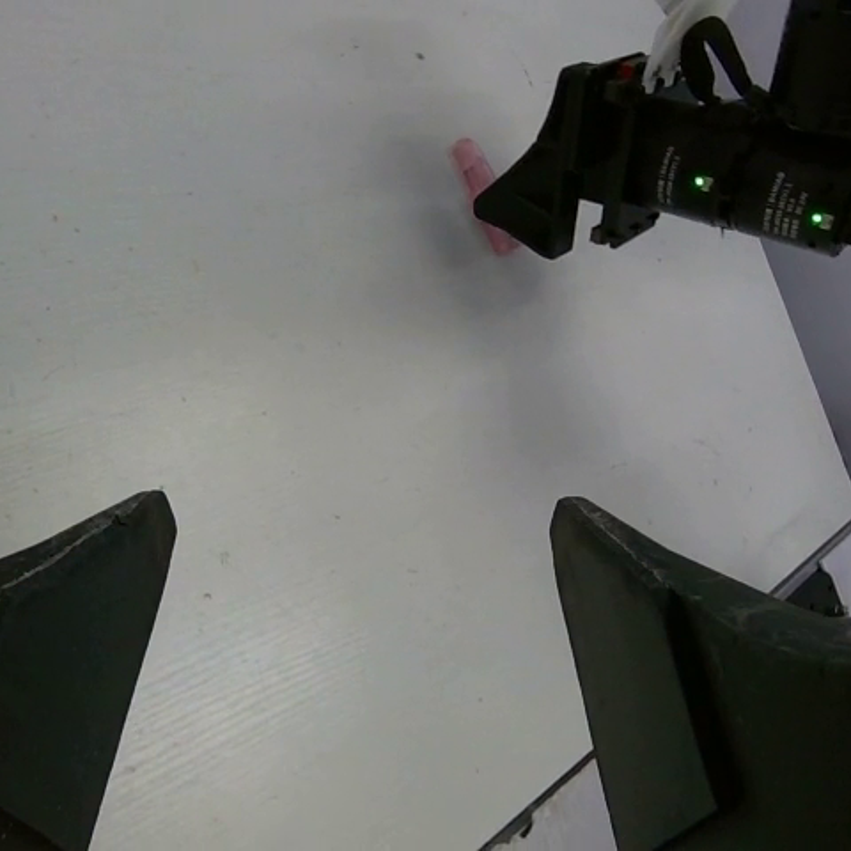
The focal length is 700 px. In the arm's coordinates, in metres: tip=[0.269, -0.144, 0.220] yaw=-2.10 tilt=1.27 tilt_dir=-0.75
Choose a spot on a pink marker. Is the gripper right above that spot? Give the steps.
Pink marker: at (470, 160)
Where the gripper would land: (123, 586)
Error right in the picture ≈ 0.194 m
Error up in the picture ≈ 0.299 m
Picture right, in the arm's axes = (cos(yaw), sin(yaw)) = (cos(-2.10), sin(-2.10)) = (-0.505, -0.863)
Picture up, in the arm's axes = (-sin(yaw), cos(yaw)) = (0.863, -0.505)
Move = error right × picture right + error up × picture up = 0.194 × (-0.505, -0.863) + 0.299 × (0.863, -0.505) = (0.160, -0.318) m
Target = tip + move = (0.269, -0.144) + (0.160, -0.318) = (0.429, -0.462) m
Distance to move = √(0.160² + (-0.318)²) = 0.356 m
Lined up (within 0.02 m)? 0.356 ≥ 0.02, so no
